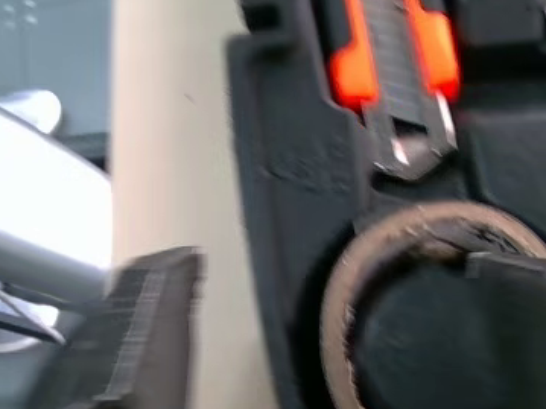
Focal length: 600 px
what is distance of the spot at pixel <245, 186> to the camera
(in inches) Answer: Approximately 4.9 in
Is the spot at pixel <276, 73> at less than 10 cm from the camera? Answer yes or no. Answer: No
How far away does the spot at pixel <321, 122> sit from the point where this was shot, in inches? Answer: Approximately 5.2 in
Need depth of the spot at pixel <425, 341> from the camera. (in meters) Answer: Approximately 0.112 m
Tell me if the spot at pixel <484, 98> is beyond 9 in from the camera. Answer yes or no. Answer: No
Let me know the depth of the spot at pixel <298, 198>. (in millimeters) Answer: Approximately 123 mm
